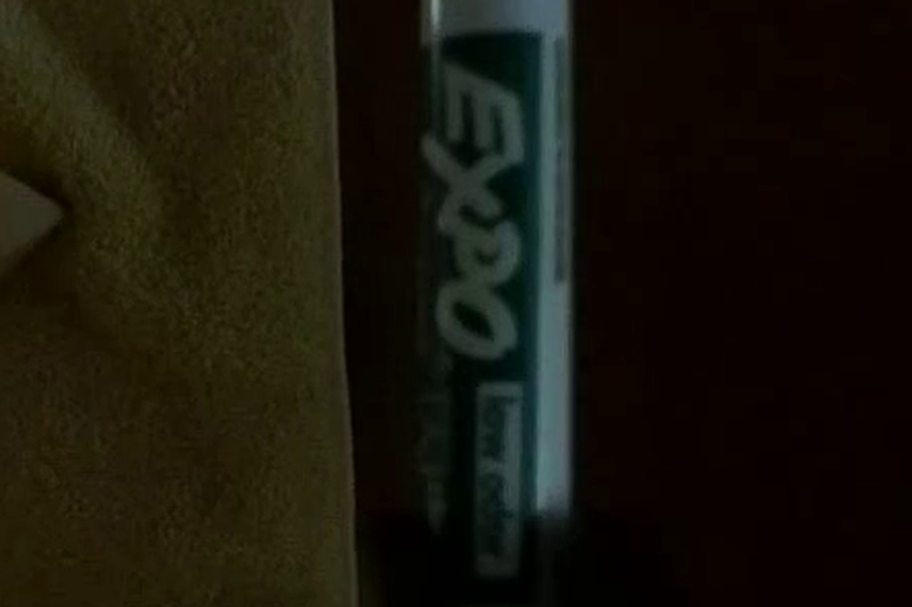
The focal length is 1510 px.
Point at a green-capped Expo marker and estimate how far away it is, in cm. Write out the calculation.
Pixel: (490, 87)
Opposite edges: (420, 256), (570, 256)
Size in the image = 570 - 420 = 150 px
Real size: about 1.7 cm
Distance = focal length * real size / size in the image = 1510 * 1.7 / 150 = 17.1 cm
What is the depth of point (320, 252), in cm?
40.8
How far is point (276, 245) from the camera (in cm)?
40.9
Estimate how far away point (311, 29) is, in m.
0.391
